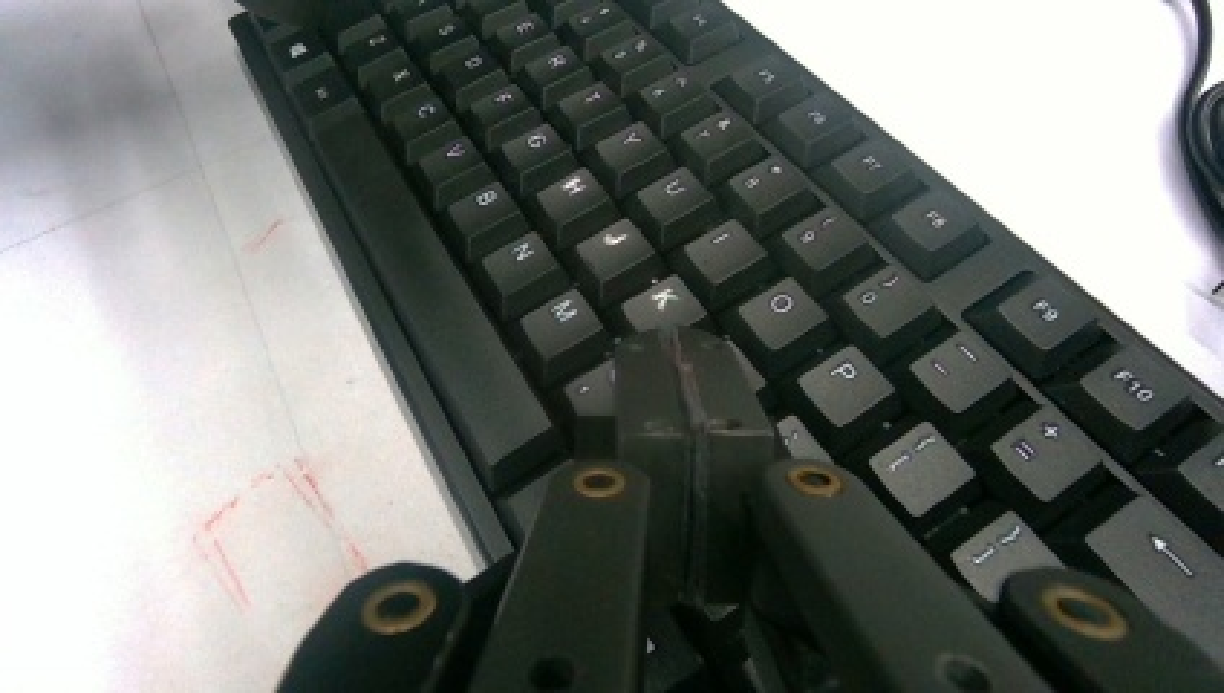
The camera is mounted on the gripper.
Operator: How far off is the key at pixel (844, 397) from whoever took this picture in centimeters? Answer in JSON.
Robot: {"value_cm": 11.6}
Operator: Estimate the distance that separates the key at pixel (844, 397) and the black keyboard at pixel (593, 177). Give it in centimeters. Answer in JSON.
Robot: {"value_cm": 7.5}
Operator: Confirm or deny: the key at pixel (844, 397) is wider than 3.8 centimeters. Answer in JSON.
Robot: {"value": false}
